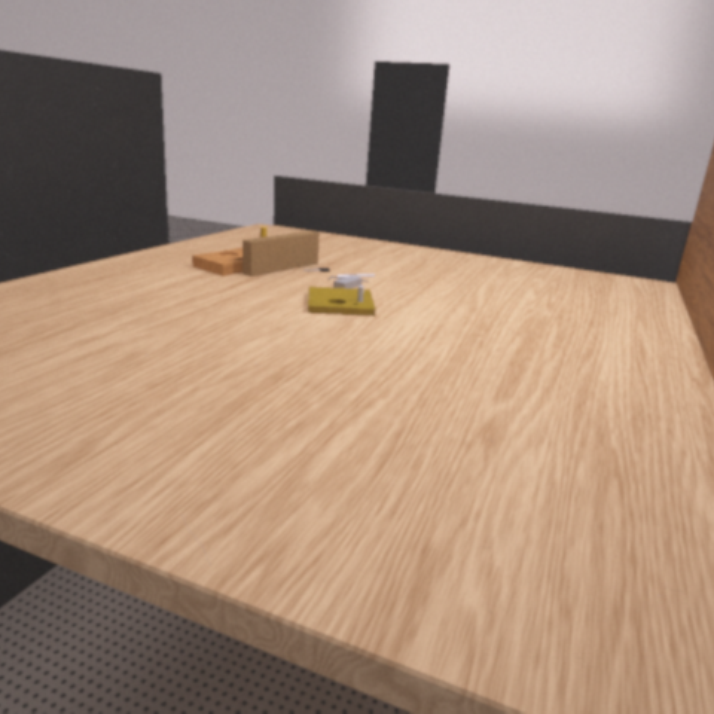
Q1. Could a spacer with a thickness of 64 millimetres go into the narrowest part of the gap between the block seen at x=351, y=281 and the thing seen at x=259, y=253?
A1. yes

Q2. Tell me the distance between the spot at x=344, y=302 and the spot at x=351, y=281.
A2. 114 millimetres

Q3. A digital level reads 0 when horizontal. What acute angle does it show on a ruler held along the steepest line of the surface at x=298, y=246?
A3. 90 deg

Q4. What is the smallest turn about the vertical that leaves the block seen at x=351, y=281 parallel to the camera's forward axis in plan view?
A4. 31 deg

